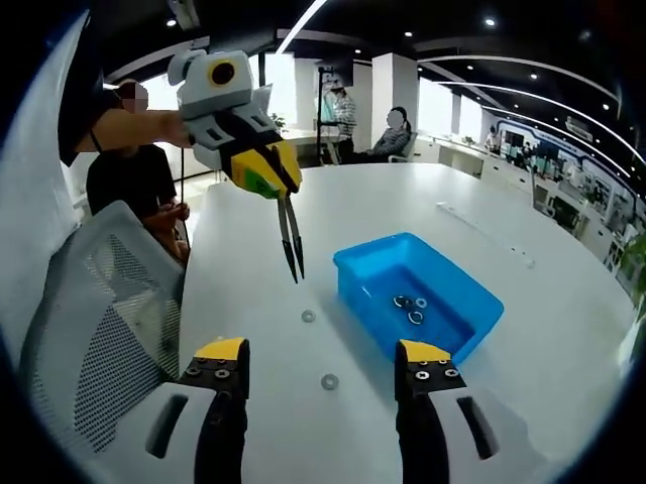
1. Which is closer to where the photo was taken from, the spot at pixel (182, 267) or the spot at pixel (334, 322)? Answer in a sentence.
Of the spot at pixel (182, 267) and the spot at pixel (334, 322), the one in front from the camera's view is the spot at pixel (334, 322).
2. Is the spot at pixel (451, 119) nearer the camera than the spot at pixel (428, 149) is?
no
3. Tell me if the spot at pixel (494, 270) is farther away than the spot at pixel (350, 348).
yes
